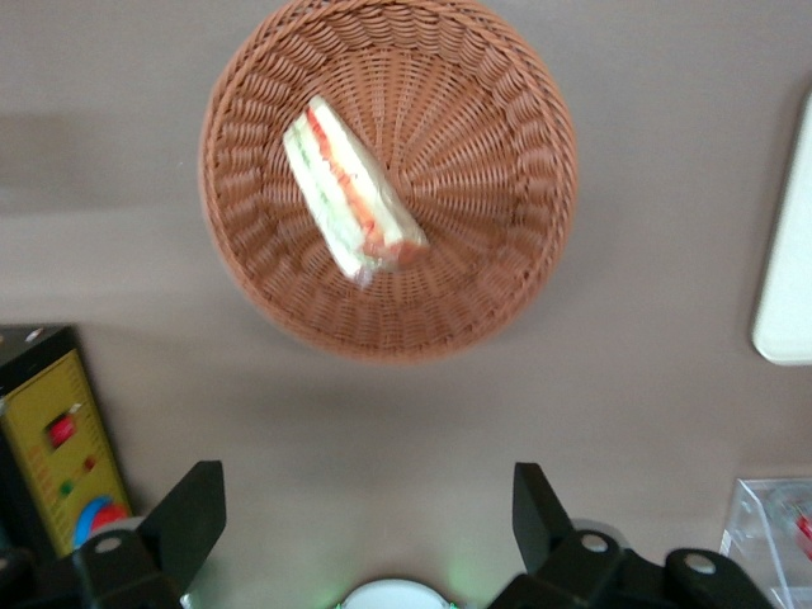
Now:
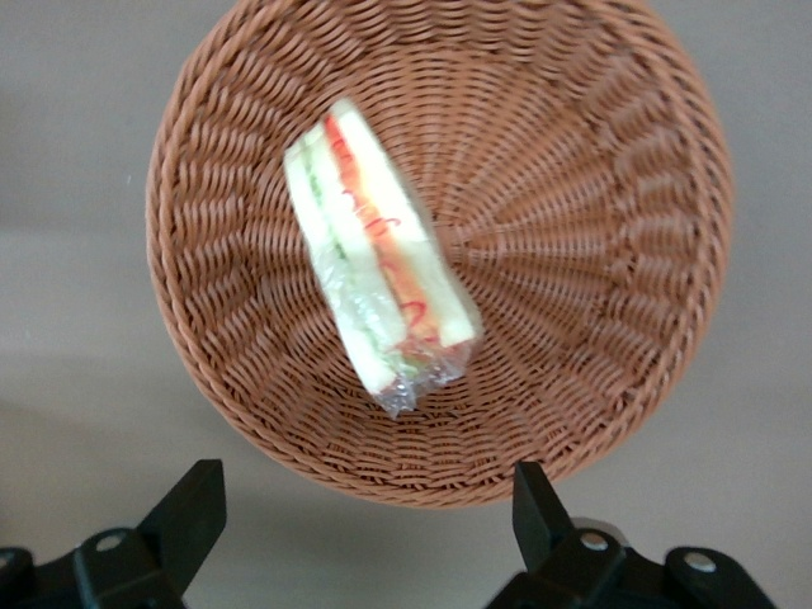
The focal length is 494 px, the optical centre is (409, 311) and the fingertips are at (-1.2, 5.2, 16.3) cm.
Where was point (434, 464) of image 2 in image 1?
[408, 333]
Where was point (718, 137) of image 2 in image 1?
[558, 98]
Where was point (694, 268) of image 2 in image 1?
[557, 184]
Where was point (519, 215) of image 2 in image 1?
[445, 159]
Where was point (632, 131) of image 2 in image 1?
[510, 95]
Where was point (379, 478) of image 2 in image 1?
[372, 345]
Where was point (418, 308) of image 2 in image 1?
[370, 224]
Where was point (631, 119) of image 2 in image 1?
[507, 87]
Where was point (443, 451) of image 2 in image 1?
[413, 324]
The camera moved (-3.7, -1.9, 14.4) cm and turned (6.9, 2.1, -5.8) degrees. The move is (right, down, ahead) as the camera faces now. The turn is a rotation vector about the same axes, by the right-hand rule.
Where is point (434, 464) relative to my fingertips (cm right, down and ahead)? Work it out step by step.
In image 1: (408, 333)
Lens distortion: small
Without the rotation = (408, 333) rotated by (-6.9, -2.1, 5.8) degrees = (384, 392)
Shift in y = 392 - 464 = -72 px
Pixels from centre = 392 - 311 = 81 px
Depth = (focal length * move down - pixels from centre * move ahead) / shift = (494 * (-1.9) - 81 * 14.4) / (-72) = (-938.6 - 1166.4) / (-72) = -2105 / (-72) = 29.2 cm
Right of the camera = (x - centre x) * depth / focal length = (434 - 409) * 29.2 / 494 = 1.5 cm
Down from the camera = (y - centre y) * depth / focal length = (464 - 311) * 29.2 / 494 = 9.0 cm
From the fingertips = (right, down, depth) - fingertips = (1.5, 9.0, 29.2) - (-1.2, 5.2, 16.3) = (2.7, 3.8, 12.9) cm
Would the fingertips close on that exact spot? no
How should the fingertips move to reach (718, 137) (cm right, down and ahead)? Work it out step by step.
In image 1: (558, 98)
Lens distortion: small
Without the rotation = (558, 98) rotated by (-6.9, -2.1, 5.8) degrees = (550, 181)
Shift in x = 550 - 718 = -168 px
Pixels from centre = 550 - 409 = 141 px
Depth = (focal length * move right - pixels from centre * move ahead) / shift = (494 * (-3.7) - 141 * 14.4) / (-168) = (-1827.8 - 2030.4) / (-168) = -3858.2 / (-168) = 23.0 cm
Right of the camera: about 14.6 cm
Down from the camera: about -8.2 cm
From the fingertips = (right, down, depth) - fingertips = (14.6, -8.2, 23.0) - (-1.2, 5.2, 16.3) = (15.8, -13.4, 6.7) cm
Would the fingertips close on that exact spot? no
